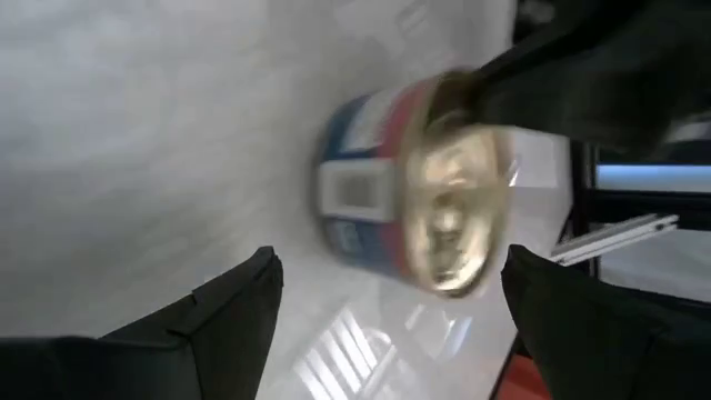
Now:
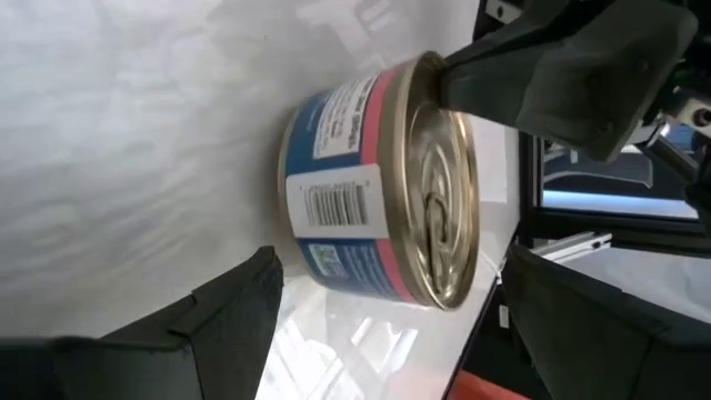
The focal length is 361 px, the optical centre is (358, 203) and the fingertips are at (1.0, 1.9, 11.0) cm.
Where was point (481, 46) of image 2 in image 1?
[515, 54]
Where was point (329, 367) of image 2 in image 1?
[385, 352]
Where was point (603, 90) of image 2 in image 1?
[650, 92]
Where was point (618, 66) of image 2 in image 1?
[658, 72]
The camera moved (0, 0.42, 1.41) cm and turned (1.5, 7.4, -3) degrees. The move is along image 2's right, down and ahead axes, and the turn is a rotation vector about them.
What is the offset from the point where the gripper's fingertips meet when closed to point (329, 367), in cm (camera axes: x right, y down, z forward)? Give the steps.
In image 1: (385, 352)
Lens distortion: small
With the camera's turn undone = (385, 352) rotated by (-1.5, -7.4, 3) degrees = (330, 363)
Disparity in y = 363 - 367 = -4 px, too small to triangulate
Depth ~ 16.1 cm
Right of the camera = (x - centre x) * depth / focal length = (329 - 358) * 16.1 / 361 = -1.3 cm
Down from the camera = (y - centre y) * depth / focal length = (367 - 203) * 16.1 / 361 = 7.3 cm
From the fingertips = (right, down, depth) - fingertips = (-1.3, 7.3, 16.1) - (1.0, 1.9, 11.0) = (-2.3, 5.4, 5.1) cm
Between the fingers? no
